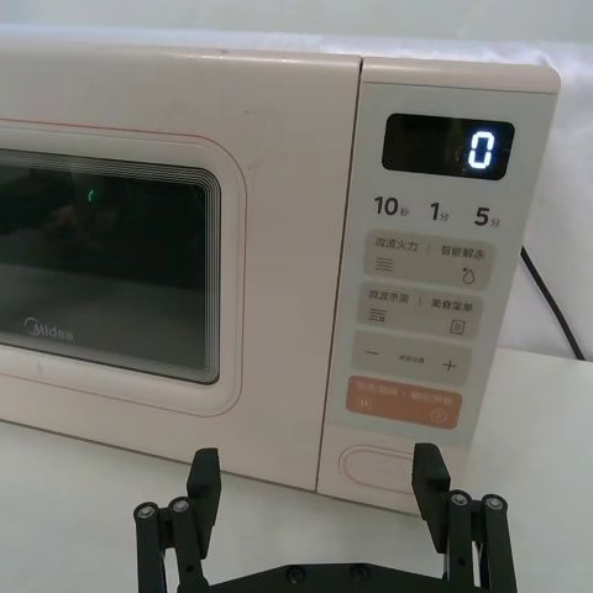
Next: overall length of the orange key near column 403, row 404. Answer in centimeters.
Approximately 5.9 centimeters
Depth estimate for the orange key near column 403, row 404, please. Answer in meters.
Approximately 0.262 meters
